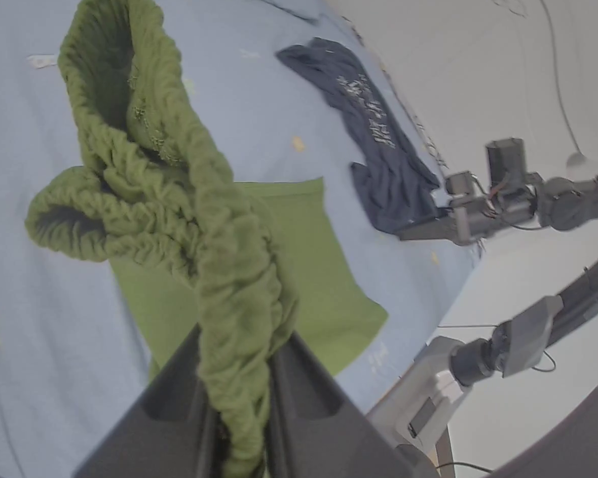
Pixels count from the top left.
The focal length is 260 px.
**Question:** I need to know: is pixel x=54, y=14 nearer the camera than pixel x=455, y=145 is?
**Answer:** yep

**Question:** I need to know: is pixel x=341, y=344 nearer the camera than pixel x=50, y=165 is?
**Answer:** nope

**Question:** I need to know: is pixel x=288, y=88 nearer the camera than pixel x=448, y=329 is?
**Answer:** yep

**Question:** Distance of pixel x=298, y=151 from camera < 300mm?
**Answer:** nope

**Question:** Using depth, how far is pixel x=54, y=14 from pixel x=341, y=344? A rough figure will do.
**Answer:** ~684mm

